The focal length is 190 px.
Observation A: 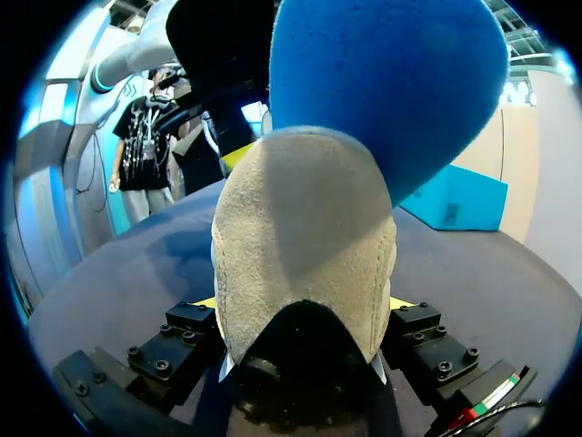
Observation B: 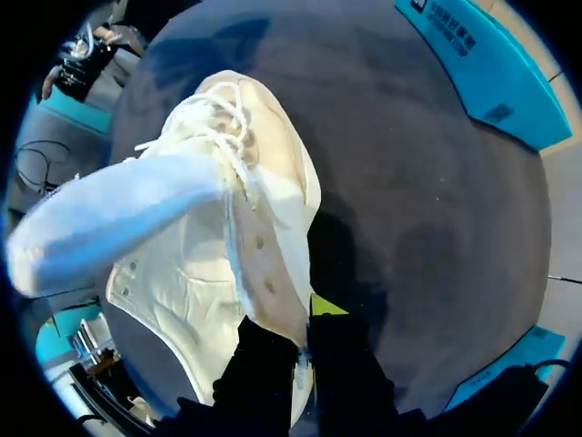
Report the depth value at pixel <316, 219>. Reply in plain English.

The z-distance from the camera to pixel <316, 219> is 16.5 cm.

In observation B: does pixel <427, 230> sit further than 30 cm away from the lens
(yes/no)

No.

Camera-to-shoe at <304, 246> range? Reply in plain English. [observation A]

The distance between the lens and the shoe at <304, 246> is 6.2 cm.

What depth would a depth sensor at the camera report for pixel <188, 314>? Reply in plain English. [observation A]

The camera sees pixel <188, 314> at a depth of 7.0 cm.

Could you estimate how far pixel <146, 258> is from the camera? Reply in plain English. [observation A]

The z-distance from the camera to pixel <146, 258> is 19.6 cm.

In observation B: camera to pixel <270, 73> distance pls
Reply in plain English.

Looking through the camera, pixel <270, 73> is about 17.4 cm away.

